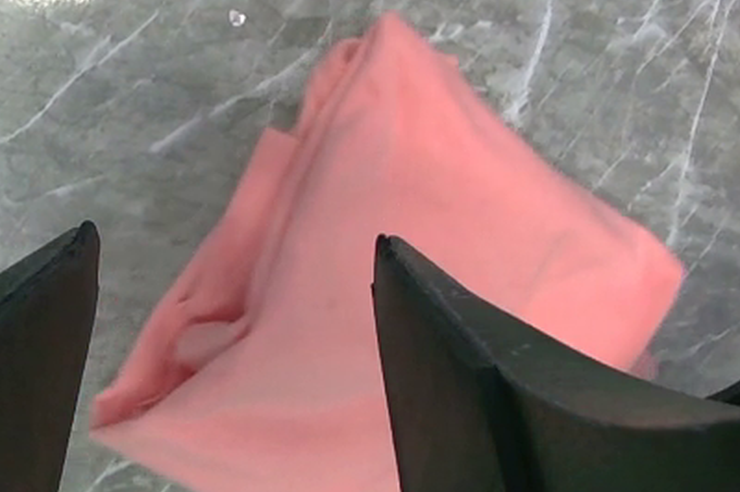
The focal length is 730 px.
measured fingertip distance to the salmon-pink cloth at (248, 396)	19.6 centimetres
